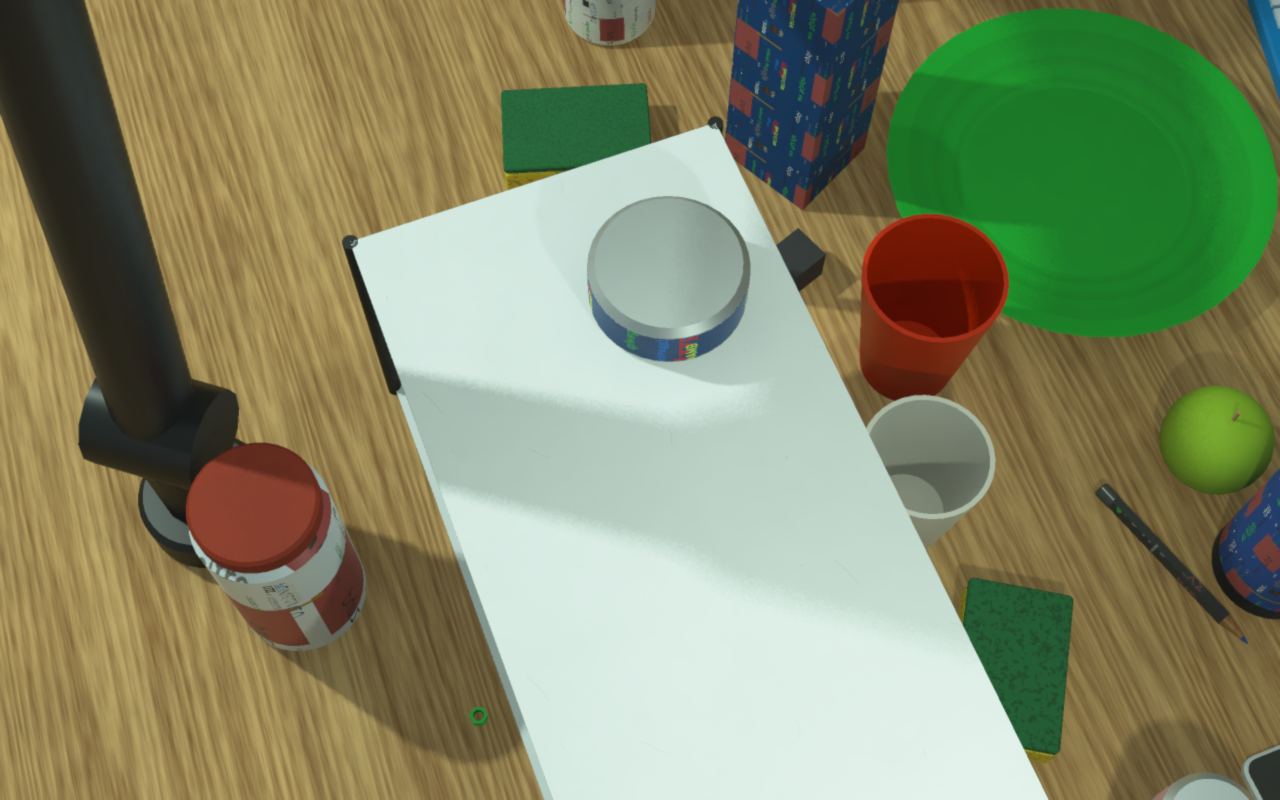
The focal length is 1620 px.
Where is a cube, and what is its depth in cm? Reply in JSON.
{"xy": [801, 258], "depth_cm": 106.1}
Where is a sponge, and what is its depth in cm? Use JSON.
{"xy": [569, 128], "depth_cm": 110.3}
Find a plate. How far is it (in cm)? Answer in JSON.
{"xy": [1089, 167], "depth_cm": 111.9}
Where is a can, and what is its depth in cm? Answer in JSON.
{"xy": [668, 278], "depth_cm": 83.1}
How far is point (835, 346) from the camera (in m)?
1.06
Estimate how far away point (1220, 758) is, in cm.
95.1
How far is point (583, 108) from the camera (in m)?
1.11
